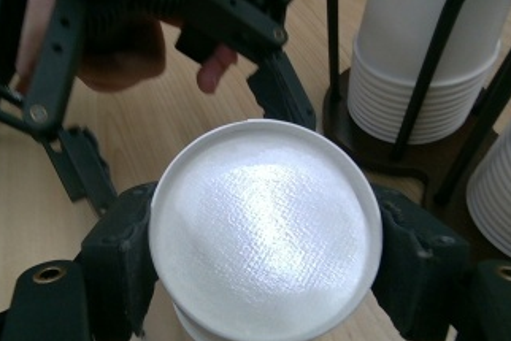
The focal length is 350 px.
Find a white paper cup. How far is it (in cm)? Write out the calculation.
Pixel: (265, 226)
Opposite edges: (216, 131), (315, 337)
Size in the image = √((315 - 216)² + (337 - 131)²) = 229 px
Real size ≈ 4.7 cm
Distance = focal length · real size / size in the image = 350 · 4.7 / 229 = 7.2 cm
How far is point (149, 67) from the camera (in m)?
0.18
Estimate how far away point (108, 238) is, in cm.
6.2
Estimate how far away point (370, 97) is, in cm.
20.7
